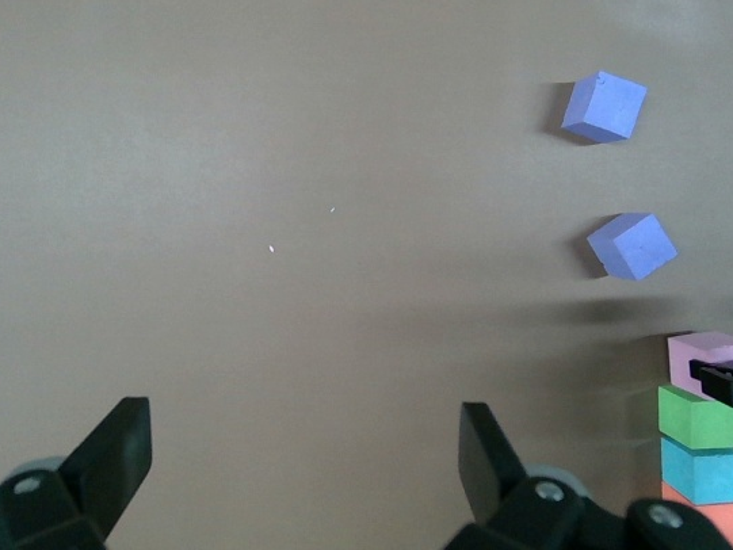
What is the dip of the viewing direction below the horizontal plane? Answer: around 81°
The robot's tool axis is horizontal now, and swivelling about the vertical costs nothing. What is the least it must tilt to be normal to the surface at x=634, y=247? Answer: around 89°
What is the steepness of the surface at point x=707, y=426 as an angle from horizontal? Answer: around 1°
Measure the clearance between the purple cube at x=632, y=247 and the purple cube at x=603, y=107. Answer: around 87 millimetres
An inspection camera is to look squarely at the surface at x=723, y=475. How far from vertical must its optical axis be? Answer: around 1°
